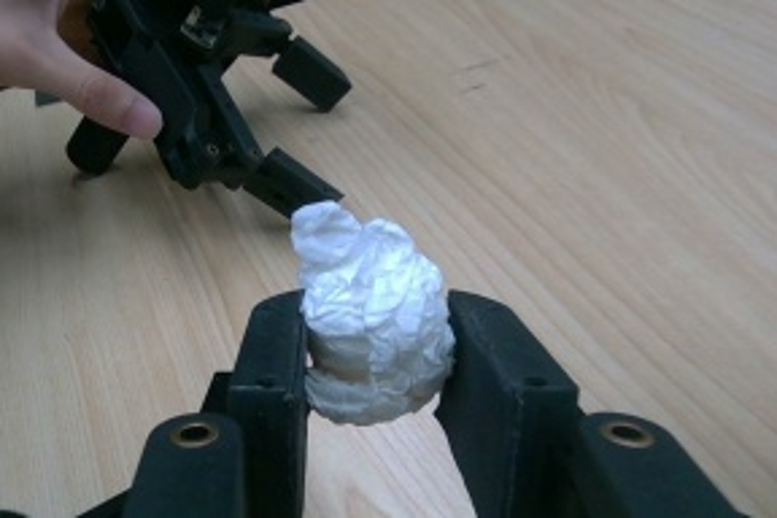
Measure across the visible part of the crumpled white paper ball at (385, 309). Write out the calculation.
Actual size: about 2.2 cm
Edge pixels: (304, 317), (447, 303)
Size in the image = sqrt((447 - 304)^2 + (317 - 303)^2) = 144 px
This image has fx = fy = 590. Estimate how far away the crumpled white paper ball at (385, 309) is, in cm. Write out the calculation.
Depth = focal length * actual size / size in the image = 590 * 2.2 / 144 = 9.0 cm
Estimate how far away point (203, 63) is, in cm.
24.5
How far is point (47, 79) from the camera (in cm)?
22.1
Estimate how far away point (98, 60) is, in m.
0.251
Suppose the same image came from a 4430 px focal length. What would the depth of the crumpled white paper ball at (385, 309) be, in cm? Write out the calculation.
Depth = focal length * actual size / size in the image = 4430 * 2.2 / 144 = 67.7 cm
